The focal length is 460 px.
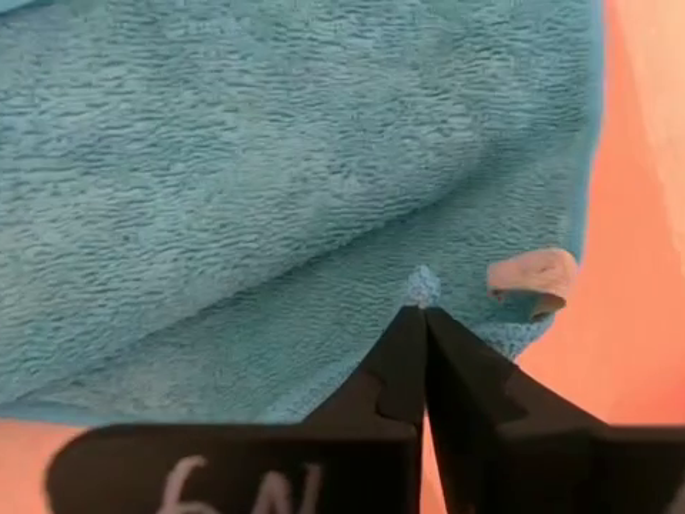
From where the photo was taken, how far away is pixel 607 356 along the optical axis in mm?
194

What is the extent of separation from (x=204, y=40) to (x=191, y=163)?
3.8 centimetres

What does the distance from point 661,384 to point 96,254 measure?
0.773ft

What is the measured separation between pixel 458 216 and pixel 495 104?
4.0cm

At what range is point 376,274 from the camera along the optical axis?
158 millimetres

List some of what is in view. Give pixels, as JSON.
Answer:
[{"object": "small tan tag", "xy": [530, 279]}]

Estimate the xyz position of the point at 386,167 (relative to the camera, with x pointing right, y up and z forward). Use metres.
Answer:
(0.015, 0.030, 0.154)

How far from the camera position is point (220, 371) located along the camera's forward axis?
0.519ft

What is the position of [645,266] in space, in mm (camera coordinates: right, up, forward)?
(133, -4, 192)

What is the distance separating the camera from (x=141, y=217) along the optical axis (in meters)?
0.144

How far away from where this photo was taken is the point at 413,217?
6.37 inches

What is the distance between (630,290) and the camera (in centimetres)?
19.2

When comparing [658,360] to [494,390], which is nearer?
[494,390]

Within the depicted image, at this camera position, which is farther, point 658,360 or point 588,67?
point 658,360

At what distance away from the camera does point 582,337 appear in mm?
191

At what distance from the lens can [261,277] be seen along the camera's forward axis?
0.153m

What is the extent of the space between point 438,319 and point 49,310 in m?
0.113

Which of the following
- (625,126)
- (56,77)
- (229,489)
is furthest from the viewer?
(625,126)
